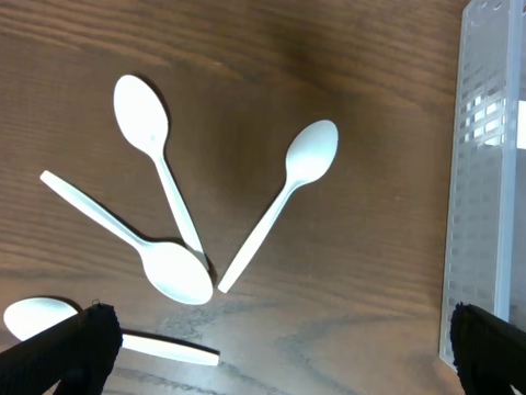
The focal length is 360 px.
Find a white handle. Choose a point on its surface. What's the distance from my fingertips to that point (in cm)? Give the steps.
Where the fingertips would meet: pixel (277, 324), depth ≈ 9.5 cm
White handle: pixel (70, 193), depth ≈ 28.5 cm
Forward = object depth − fingertip depth = 28.5 − 9.5 = 19.0 cm
Right of the fingertips ≈ -16.9 cm
Down from the fingertips ≈ -3.7 cm
Distance = √(forward² + right² + down²) = √(19.0² + (-16.9)² + (-3.7)²) = 25.7 cm
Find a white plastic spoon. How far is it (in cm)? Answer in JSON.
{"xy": [311, 154], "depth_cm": 30.3}
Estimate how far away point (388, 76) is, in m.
0.319
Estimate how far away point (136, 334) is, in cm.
28.0
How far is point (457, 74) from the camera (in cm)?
32.6
